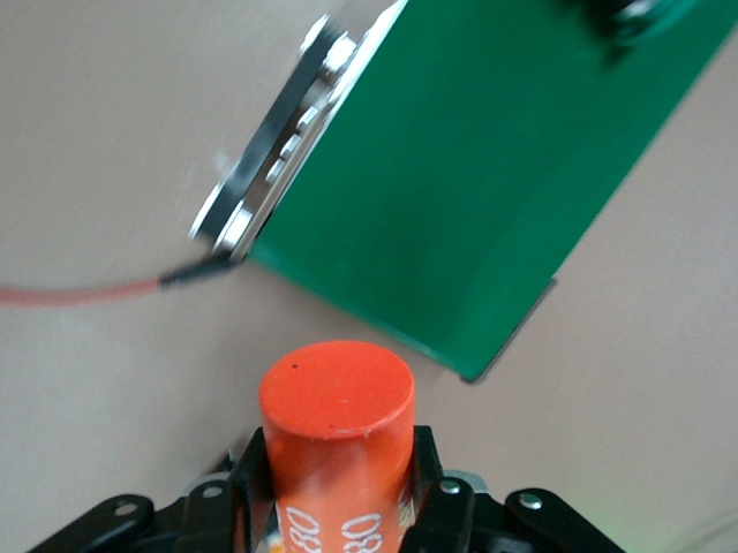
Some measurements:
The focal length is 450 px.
is the surface at (x=113, y=294) further away than 15 cm from cam
True or false?
Answer:
true
depth from camera for the surface at (x=454, y=333)
Reply in plain English.
Answer:
The surface at (x=454, y=333) sits 25.1 cm from the camera.
What's the camera's distance to the surface at (x=581, y=530)? Reply in plain English.
Answer:
The range from the camera to the surface at (x=581, y=530) is 9.6 cm.
Camera-to-surface at (x=353, y=304) range? Reply in plain English.
Answer:
In this image, the depth of the surface at (x=353, y=304) is roughly 23.7 cm.
